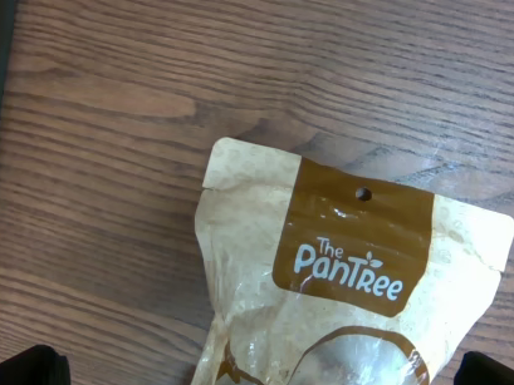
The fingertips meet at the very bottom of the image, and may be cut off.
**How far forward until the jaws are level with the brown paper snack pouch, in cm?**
8.8 cm

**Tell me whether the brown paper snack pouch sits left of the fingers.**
no

